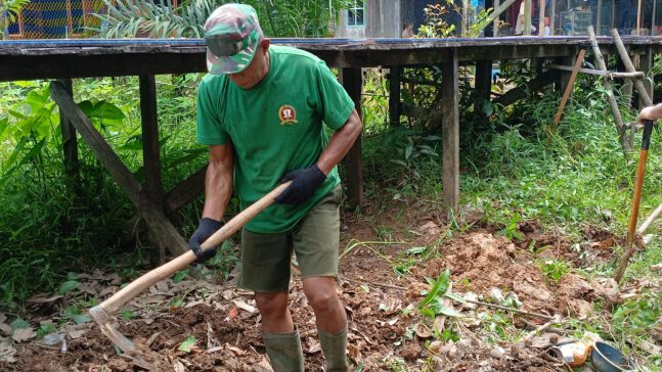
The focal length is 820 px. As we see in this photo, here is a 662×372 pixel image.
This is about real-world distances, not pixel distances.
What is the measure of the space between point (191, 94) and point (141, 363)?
5.21 meters

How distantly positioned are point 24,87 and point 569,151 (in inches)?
252

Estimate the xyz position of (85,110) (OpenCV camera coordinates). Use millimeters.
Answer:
(-1870, -570, 6380)

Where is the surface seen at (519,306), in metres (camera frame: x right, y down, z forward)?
(1.20, 0.76, 5.13)

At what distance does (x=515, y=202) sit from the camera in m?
7.13

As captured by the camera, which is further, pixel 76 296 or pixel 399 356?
pixel 76 296

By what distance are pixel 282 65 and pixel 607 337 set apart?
8.39 ft

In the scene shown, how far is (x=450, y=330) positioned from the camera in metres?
4.80

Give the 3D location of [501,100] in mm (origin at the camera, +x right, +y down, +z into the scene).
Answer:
(1929, -963, 9220)

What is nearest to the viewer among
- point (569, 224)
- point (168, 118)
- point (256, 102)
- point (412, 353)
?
point (256, 102)

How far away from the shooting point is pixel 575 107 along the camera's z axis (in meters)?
9.03

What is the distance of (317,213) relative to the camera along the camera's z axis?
370cm

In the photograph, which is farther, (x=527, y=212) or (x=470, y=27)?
(x=470, y=27)

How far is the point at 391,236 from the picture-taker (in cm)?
659

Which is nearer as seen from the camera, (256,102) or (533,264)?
(256,102)

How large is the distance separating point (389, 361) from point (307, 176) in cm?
146

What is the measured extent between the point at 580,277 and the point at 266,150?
9.41 feet

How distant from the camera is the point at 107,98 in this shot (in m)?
9.08

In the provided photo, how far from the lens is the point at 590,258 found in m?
6.14

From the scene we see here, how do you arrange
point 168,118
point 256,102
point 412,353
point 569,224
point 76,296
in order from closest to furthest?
1. point 256,102
2. point 412,353
3. point 76,296
4. point 569,224
5. point 168,118

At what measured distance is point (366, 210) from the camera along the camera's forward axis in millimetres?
7175

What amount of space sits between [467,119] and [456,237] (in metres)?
2.58

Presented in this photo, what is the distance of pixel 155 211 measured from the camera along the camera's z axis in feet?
19.1
